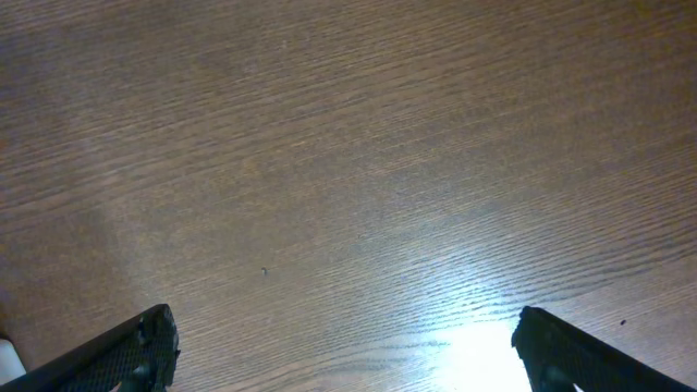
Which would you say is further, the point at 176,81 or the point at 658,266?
the point at 658,266

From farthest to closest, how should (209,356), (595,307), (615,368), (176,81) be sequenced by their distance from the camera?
(595,307) > (209,356) > (176,81) > (615,368)

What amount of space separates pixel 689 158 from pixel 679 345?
15.1cm

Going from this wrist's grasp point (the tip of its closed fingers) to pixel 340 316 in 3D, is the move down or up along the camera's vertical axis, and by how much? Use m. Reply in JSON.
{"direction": "down", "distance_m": 0.050}

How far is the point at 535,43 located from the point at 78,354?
0.924 feet

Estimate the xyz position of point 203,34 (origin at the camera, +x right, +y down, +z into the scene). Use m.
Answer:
(-0.086, -0.097, 0.213)

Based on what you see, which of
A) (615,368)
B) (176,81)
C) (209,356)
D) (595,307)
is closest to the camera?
(615,368)

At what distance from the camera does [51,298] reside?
22.1 centimetres

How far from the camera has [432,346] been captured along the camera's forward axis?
0.842 feet

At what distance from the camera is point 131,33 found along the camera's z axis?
20.8 centimetres

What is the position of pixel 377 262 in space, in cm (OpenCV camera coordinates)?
(2.2, 4.7, 24.4)

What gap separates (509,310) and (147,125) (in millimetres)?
278

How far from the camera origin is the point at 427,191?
242 mm

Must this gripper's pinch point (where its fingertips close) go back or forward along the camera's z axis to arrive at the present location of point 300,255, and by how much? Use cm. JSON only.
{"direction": "forward", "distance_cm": 14.2}

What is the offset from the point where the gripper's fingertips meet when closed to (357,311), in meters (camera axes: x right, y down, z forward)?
(0.009, 0.047, 0.152)

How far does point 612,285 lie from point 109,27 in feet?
1.275

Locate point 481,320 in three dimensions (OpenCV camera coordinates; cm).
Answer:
(10.0, 9.3, 25.9)

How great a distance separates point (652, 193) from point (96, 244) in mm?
392

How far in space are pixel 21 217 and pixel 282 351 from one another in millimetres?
183

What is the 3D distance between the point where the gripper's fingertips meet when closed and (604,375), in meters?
0.057

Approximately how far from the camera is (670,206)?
266 millimetres

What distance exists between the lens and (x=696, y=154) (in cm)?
26.3

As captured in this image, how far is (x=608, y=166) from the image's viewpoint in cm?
25.6

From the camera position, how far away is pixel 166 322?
0.090 meters

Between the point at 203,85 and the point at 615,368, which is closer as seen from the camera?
the point at 615,368

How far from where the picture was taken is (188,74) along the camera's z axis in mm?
215
